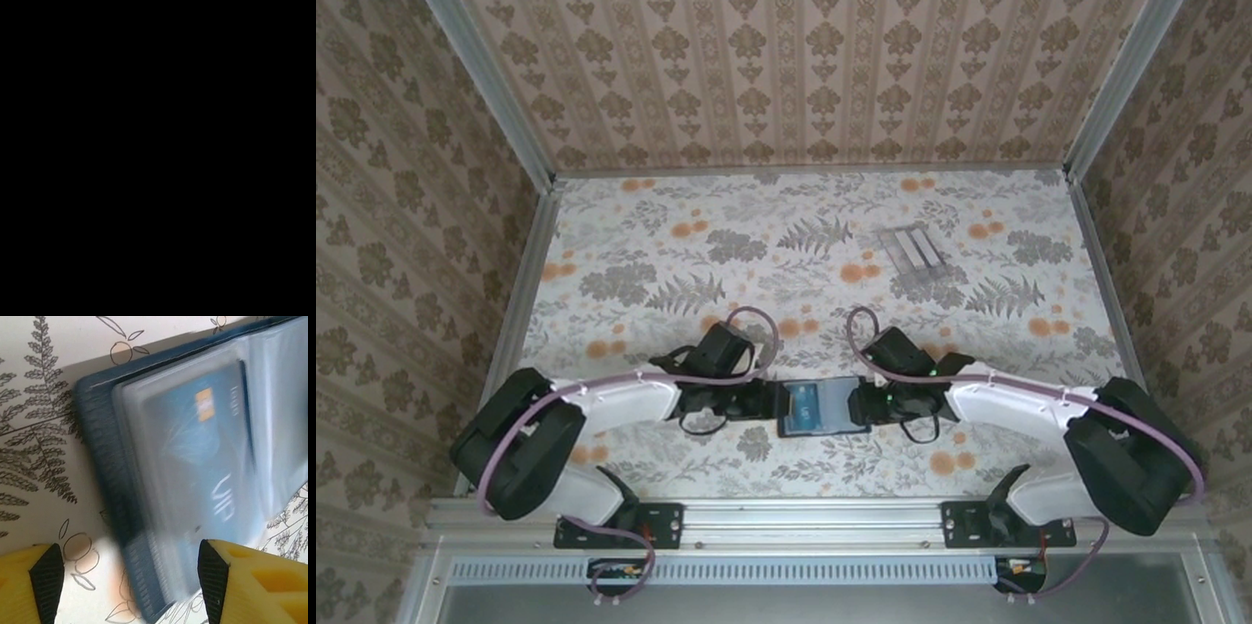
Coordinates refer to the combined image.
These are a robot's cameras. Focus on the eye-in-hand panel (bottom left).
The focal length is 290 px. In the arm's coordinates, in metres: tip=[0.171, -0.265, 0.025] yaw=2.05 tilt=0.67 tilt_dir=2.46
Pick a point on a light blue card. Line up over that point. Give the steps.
Light blue card: at (195, 463)
Where the gripper would land: (115, 541)
Offset right in the picture ~ 0.031 m
Offset up in the picture ~ 0.025 m
Picture right, in the arm's axes = (cos(yaw), sin(yaw)) = (cos(2.05), sin(2.05)) = (-0.461, 0.887)
Picture up, in the arm's axes = (-sin(yaw), cos(yaw)) = (-0.887, -0.461)
Move = offset right * picture right + offset up * picture up = 0.031 * (-0.461, 0.887) + 0.025 * (-0.887, -0.461) = (-0.036, 0.016) m
Goal = tip + move = (0.171, -0.265) + (-0.036, 0.016) = (0.135, -0.249) m
Length of the move = sqrt((-0.036)**2 + 0.016**2) = 0.039 m
Already lined up (within 0.02 m)? 0.039 >= 0.02, so no
